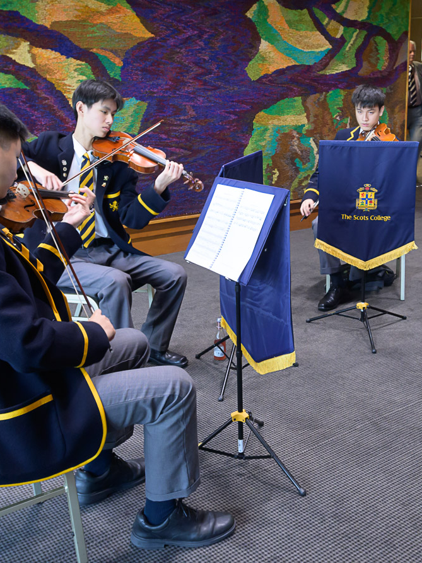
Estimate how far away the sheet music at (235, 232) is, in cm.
195.4
